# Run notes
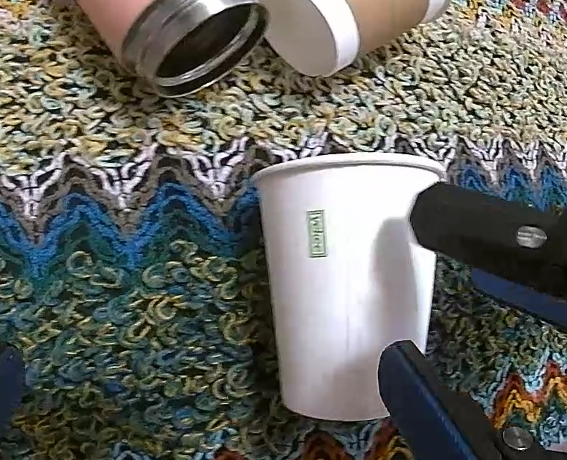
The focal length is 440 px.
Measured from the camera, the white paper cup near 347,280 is 5.3 inches away.
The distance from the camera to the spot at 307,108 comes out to 7.9 inches.
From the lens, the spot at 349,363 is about 5.3 inches away.
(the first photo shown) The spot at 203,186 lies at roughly 7.0 inches from the camera.
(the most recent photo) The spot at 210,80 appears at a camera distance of 7.1 inches.
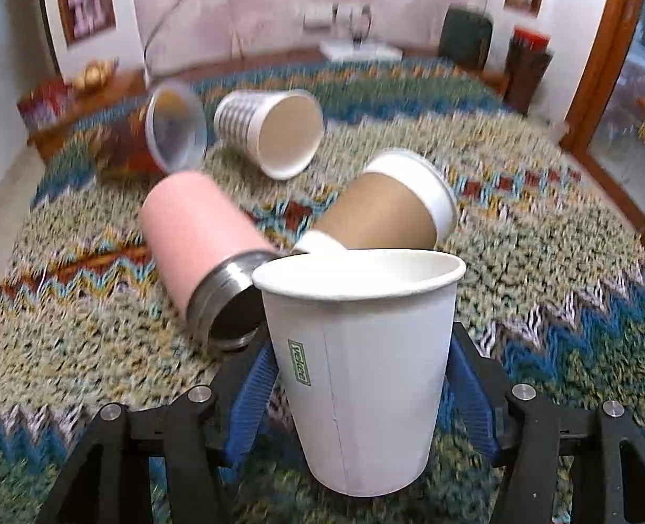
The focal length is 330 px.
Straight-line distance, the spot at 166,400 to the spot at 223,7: 60.3 inches.
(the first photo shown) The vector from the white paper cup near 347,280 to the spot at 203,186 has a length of 3.0 inches.
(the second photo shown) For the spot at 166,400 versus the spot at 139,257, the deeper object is the spot at 139,257.
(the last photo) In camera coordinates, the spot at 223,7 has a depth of 41.7 inches.
